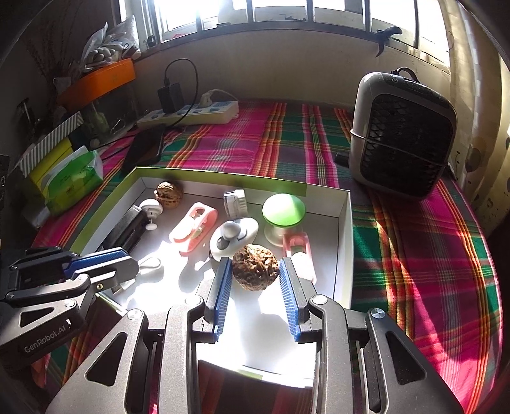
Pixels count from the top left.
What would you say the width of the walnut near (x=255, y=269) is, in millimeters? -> 27 mm.
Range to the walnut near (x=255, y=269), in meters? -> 0.109 m.
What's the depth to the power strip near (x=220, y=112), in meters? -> 0.334 m.
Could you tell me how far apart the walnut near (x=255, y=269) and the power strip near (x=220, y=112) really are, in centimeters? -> 32.3 cm.
